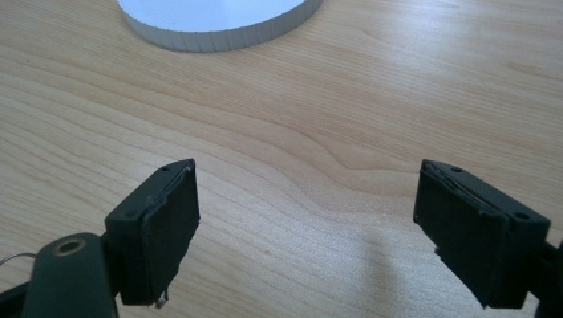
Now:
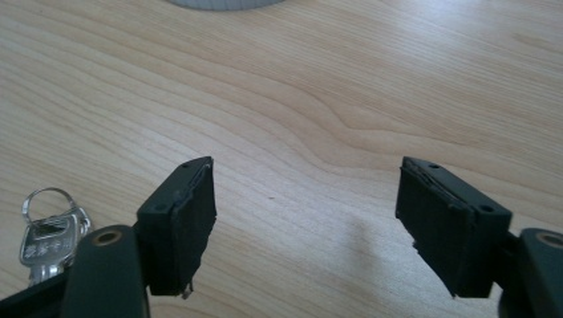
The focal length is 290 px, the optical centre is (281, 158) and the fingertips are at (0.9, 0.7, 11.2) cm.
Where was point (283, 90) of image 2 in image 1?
[275, 131]
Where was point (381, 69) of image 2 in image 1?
[376, 104]
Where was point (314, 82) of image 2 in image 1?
[307, 121]
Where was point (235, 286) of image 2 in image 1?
out of view
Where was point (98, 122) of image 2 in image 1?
[81, 174]
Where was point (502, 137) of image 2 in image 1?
[510, 170]
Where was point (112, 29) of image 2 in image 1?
[98, 76]
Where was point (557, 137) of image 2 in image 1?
out of view
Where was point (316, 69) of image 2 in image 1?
[308, 107]
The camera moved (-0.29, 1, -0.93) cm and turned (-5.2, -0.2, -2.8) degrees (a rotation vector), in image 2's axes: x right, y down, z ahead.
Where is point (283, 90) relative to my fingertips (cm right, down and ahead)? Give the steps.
Match in image 1: (275, 131)
Lens distortion: small
Corrected for the turn = (275, 131) rotated by (5.2, 0.2, 2.8) degrees = (278, 104)
Disparity in y = 104 - 90 = 14 px
Pixels from centre = 104 - 158 = -54 px
Depth = (focal length × move down - pixels from centre × move ahead) / disparity = (290 × 1 - (-54) × (-0.93)) / 14 = (290 - 50.22) / 14 = 239.78 / 14 = 17.1 cm
Right of the camera = (x - centre x) × depth / focal length = (283 - 281) × 17.1 / 290 = 0.1 cm
Down from the camera = (y - centre y) × depth / focal length = (90 - 158) × 17.1 / 290 = -4.0 cm
Offset = (right, down, depth) - fingertips = (0.1, -4.0, 17.1) - (0.9, 0.7, 11.2) = (-0.8, -4.7, 5.9) cm
Would the fingertips close on that exact spot? no
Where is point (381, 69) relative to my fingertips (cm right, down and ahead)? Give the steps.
Match in image 1: (376, 104)
Lens distortion: small
Corrected for the turn = (376, 104) rotated by (5.2, 0.2, 2.8) degrees = (382, 81)
Disparity in y = 81 - 69 = 12 px
Pixels from centre = 81 - 158 = -77 px
Depth = (focal length × move down - pixels from centre × move ahead) / disparity = (290 × 1 - (-77) × (-0.93)) / 12 = (290 - 71.61) / 12 = 218.39 / 12 = 18.2 cm
Right of the camera = (x - centre x) × depth / focal length = (381 - 281) × 18.2 / 290 = 6.3 cm
Down from the camera = (y - centre y) × depth / focal length = (69 - 158) × 18.2 / 290 = -5.6 cm
Offset = (right, down, depth) - fingertips = (6.3, -5.6, 18.2) - (0.9, 0.7, 11.2) = (5.4, -6.3, 7.0) cm
Would the fingertips close on that exact spot? no
